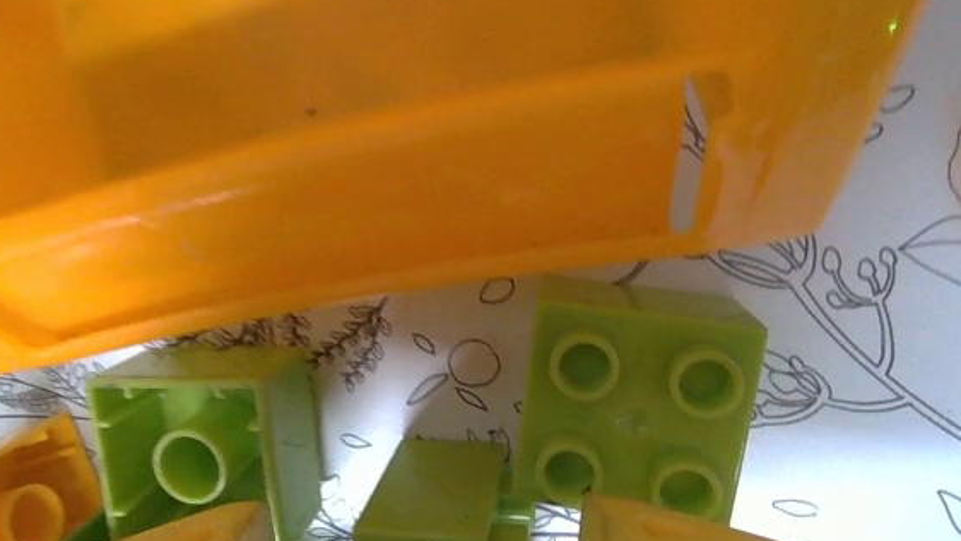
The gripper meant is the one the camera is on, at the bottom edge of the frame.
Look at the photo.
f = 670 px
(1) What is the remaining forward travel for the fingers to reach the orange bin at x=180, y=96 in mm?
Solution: 49
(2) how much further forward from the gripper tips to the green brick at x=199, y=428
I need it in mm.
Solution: 17
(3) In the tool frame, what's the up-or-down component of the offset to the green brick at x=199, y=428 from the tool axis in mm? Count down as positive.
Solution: -4
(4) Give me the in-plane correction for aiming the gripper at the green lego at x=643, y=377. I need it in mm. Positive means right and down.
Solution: [30, -19]
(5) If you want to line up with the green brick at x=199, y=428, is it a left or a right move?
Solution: left
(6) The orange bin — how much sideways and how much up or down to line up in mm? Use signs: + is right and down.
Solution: [-42, -51]
